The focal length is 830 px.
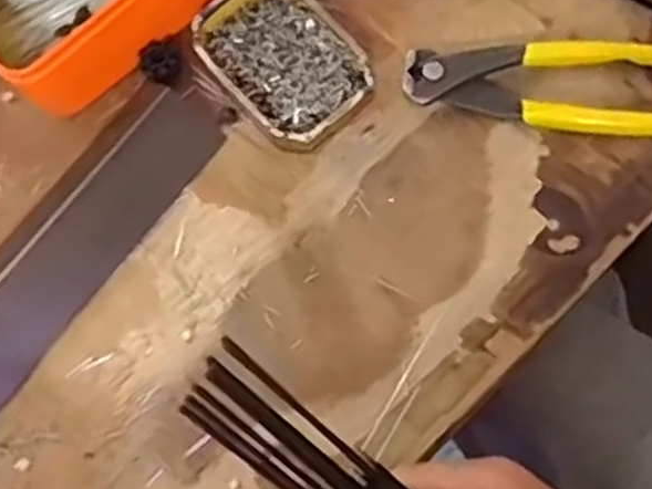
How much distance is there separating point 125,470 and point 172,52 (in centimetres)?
19.9

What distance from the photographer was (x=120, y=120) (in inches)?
16.14

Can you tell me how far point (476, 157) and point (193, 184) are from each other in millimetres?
140

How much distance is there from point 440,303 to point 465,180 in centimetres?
6.1

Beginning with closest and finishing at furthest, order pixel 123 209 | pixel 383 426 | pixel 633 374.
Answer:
1. pixel 383 426
2. pixel 123 209
3. pixel 633 374

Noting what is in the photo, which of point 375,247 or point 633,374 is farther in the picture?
point 633,374

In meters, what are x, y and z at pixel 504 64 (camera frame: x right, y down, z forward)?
(0.088, -0.088, 0.395)

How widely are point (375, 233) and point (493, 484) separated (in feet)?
0.411

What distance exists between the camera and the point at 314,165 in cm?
40.6

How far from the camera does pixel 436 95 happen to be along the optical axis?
1.290ft

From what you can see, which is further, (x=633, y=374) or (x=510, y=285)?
(x=633, y=374)

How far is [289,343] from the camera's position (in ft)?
1.302

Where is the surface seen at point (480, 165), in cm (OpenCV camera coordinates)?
(7.6, -3.9, 39.8)

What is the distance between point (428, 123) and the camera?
0.401m

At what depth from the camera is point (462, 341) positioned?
38.1cm

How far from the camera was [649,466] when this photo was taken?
0.427m

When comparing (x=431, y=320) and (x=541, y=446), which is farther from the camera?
(x=541, y=446)

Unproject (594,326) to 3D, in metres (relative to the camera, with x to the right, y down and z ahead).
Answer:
(0.154, 0.047, 0.461)

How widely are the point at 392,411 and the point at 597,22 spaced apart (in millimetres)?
217

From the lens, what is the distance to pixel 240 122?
41.7cm

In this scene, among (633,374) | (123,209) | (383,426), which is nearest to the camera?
(383,426)

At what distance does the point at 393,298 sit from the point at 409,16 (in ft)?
0.473

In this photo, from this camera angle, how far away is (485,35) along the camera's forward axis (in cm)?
40.9
